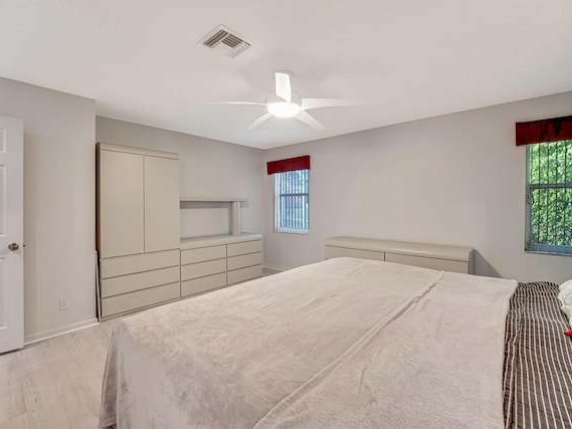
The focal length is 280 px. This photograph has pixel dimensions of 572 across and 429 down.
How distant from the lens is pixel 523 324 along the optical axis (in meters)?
1.42

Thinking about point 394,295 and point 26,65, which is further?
point 26,65

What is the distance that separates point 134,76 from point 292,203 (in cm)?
324

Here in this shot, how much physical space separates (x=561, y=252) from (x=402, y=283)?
6.68 feet

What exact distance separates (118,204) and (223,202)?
1.93 meters

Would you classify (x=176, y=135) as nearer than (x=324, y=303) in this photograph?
No

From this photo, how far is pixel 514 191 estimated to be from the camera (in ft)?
9.70

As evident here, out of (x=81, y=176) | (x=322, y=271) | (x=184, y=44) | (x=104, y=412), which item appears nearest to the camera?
(x=104, y=412)

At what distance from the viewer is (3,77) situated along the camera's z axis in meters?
2.51

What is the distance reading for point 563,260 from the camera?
2.71 metres

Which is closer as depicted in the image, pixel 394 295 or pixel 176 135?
pixel 394 295

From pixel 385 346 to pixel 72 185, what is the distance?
10.8ft

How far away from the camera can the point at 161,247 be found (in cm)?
365

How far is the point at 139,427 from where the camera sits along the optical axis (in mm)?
1218

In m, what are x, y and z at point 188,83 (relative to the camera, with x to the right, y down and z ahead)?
(-0.91, -1.22, 2.59)

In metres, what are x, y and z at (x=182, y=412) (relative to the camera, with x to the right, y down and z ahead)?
(-0.37, 0.71, 0.99)

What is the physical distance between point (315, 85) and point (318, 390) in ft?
8.13

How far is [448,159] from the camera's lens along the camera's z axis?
11.1 ft

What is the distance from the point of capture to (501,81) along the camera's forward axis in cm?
248

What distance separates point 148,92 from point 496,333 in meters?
3.34

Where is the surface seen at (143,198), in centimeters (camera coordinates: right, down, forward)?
(-178, -20, 349)

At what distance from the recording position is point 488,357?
1.07 metres

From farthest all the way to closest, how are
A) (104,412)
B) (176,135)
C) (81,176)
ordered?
(176,135)
(81,176)
(104,412)
